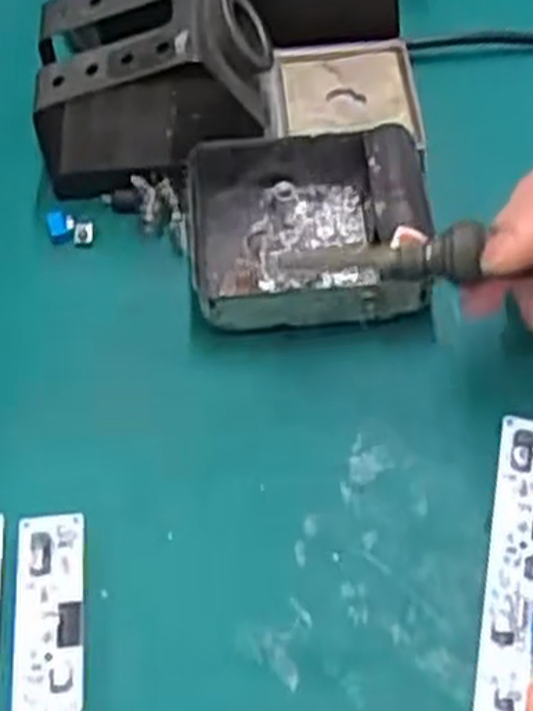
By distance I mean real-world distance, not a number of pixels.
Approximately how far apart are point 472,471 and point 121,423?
0.132 meters

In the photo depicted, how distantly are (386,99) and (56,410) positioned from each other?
0.198 m

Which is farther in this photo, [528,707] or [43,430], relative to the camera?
[43,430]

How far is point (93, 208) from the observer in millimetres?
447

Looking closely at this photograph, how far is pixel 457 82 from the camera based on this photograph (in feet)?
1.748

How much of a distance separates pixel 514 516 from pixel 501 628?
39 mm

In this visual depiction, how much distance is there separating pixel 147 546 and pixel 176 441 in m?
0.042

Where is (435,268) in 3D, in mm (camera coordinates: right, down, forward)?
(57, -30, 357)

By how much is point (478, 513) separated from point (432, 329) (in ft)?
0.249

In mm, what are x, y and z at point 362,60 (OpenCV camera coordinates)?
(44, -135, 474)

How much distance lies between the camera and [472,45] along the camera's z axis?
0.486m

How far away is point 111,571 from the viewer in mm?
365

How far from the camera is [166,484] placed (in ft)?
1.266

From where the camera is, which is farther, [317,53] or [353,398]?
[317,53]

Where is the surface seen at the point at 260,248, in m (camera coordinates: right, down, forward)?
(-0.002, -0.044, 0.432)

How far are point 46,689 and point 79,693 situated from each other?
0.034ft

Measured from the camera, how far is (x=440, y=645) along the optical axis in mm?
349

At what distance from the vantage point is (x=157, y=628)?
35.2 cm

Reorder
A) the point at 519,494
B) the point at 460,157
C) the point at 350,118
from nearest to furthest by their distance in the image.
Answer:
1. the point at 519,494
2. the point at 350,118
3. the point at 460,157

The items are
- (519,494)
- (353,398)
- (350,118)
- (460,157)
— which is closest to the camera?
(519,494)

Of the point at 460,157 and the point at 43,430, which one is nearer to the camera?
the point at 43,430

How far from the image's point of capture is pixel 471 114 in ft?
1.847

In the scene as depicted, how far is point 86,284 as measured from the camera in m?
0.438
